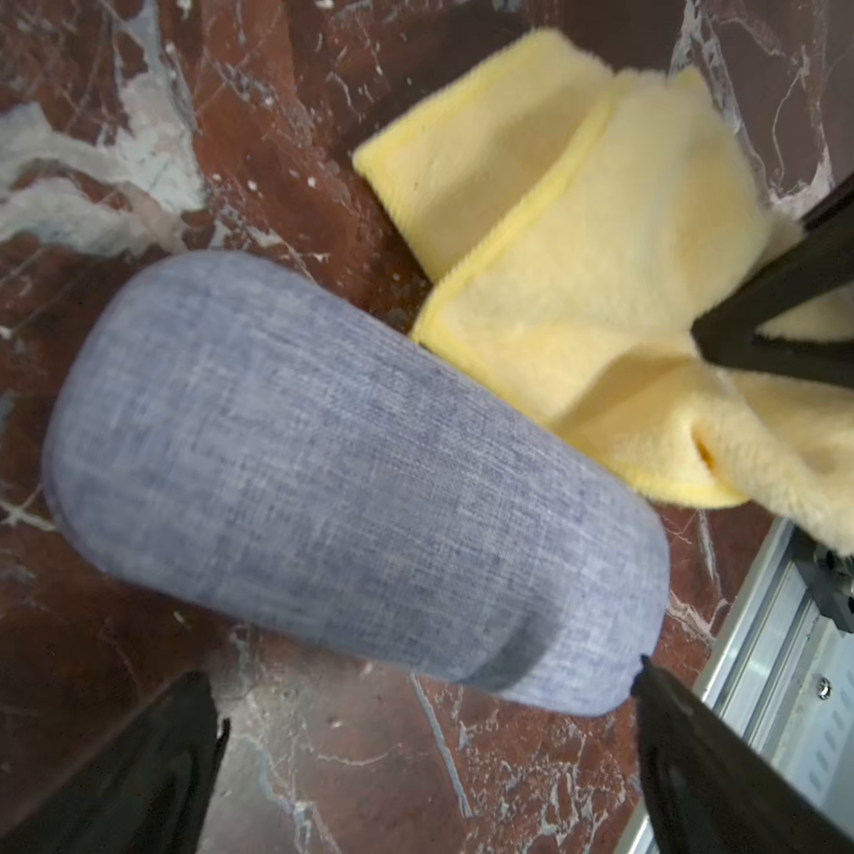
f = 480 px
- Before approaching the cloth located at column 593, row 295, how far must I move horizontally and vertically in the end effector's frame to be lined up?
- Right: 1.7 inches; up: 2.4 inches.
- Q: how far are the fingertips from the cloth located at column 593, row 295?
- 3.7 inches.
